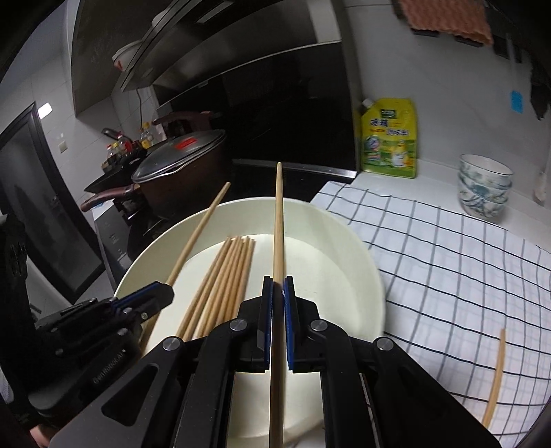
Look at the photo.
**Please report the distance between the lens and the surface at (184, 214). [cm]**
The depth is 32.2 centimetres.

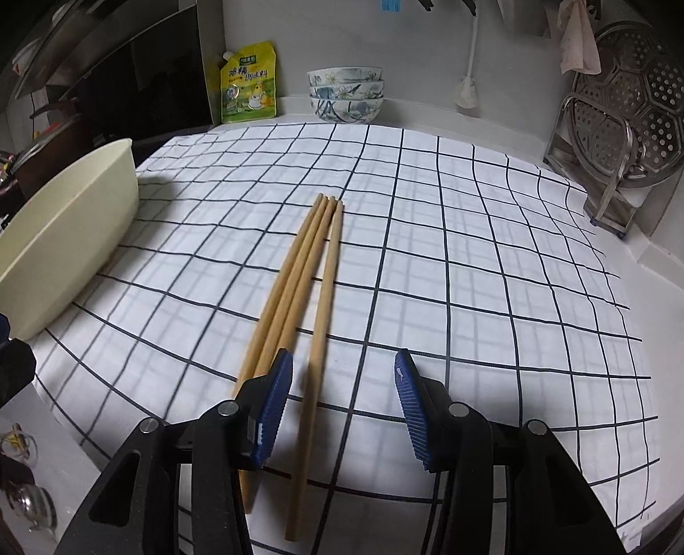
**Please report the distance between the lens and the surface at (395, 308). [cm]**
The depth is 16.1 centimetres.

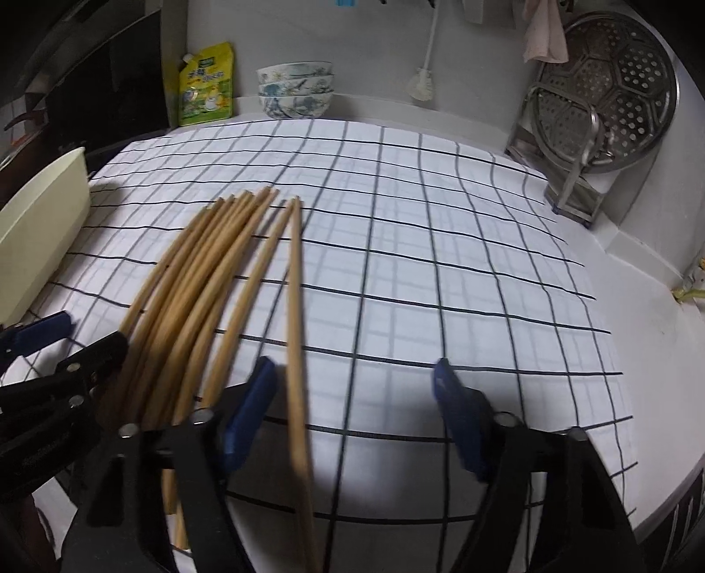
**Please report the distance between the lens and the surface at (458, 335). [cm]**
The depth is 14.4 centimetres.

